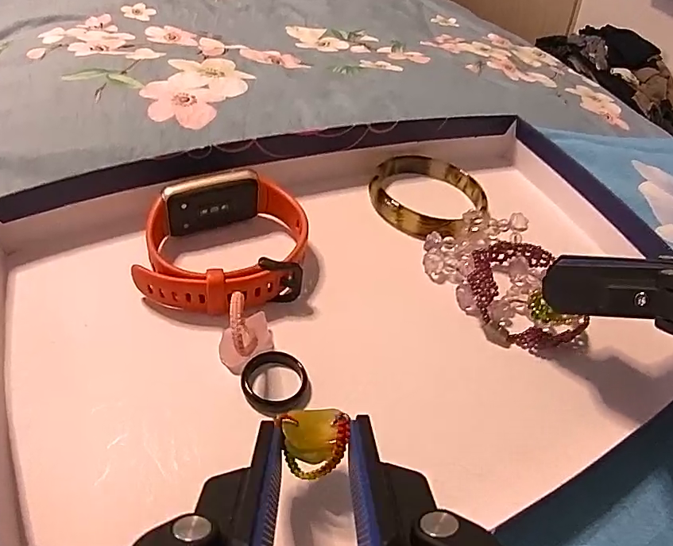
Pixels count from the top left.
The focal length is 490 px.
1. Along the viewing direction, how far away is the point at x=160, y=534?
7.2 cm, roughly.
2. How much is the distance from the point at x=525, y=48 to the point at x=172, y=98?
Just about 73.8 cm.
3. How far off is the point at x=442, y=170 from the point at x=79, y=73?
That's roughly 37.9 cm.
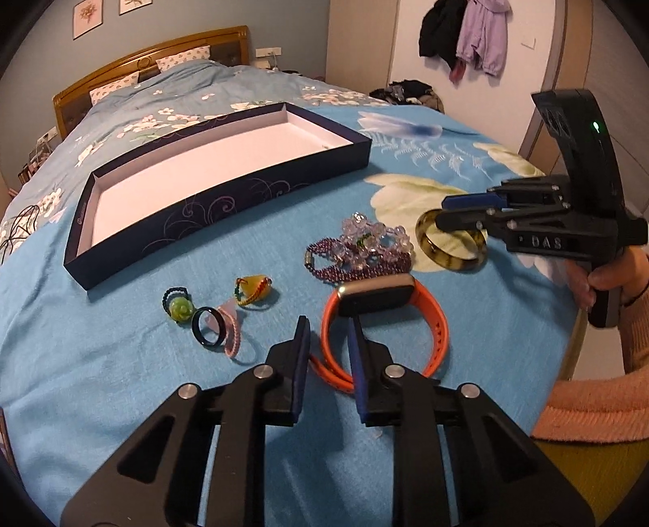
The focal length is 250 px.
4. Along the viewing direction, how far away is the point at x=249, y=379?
6.8 cm, roughly.
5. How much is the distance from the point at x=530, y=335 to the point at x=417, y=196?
Just about 15.8 cm.
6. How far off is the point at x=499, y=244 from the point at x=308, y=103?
That's roughly 74.6 cm.
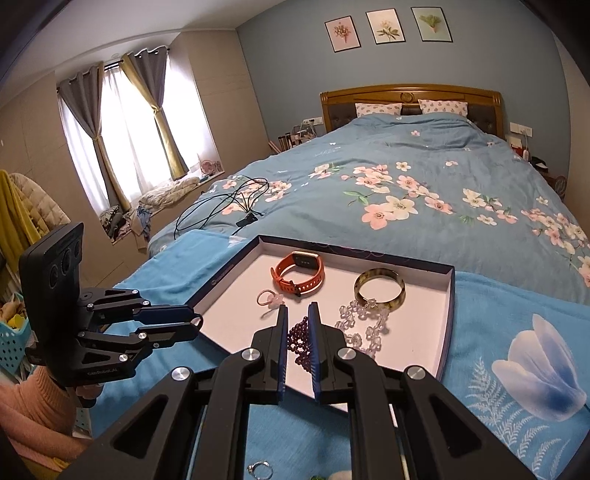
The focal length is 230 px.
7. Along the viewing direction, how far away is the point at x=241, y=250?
34.7 cm, roughly.
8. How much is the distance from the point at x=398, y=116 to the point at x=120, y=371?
Just about 207.6 cm.
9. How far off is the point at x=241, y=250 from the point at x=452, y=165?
That's roughly 94.2 cm.
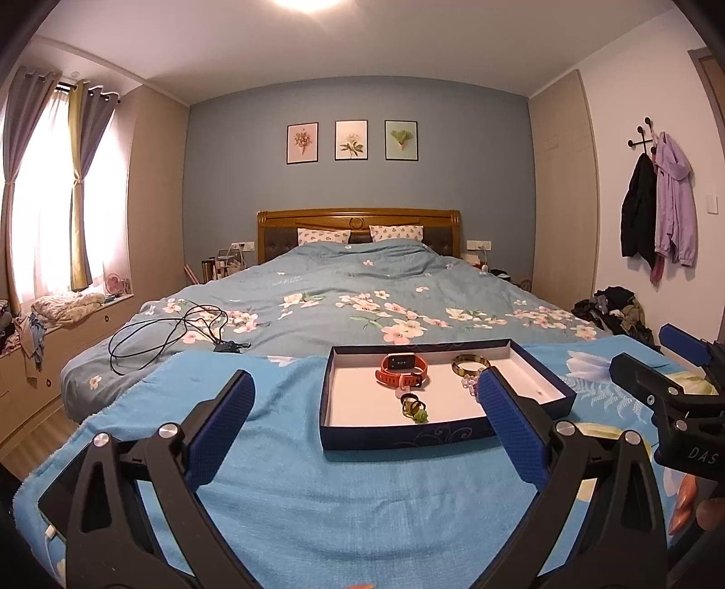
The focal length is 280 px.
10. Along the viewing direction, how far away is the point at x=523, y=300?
108.9 cm, roughly.
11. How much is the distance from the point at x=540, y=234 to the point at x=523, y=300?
Just about 166.9 cm.
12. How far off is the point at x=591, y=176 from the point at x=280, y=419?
That's roughly 236.7 cm.
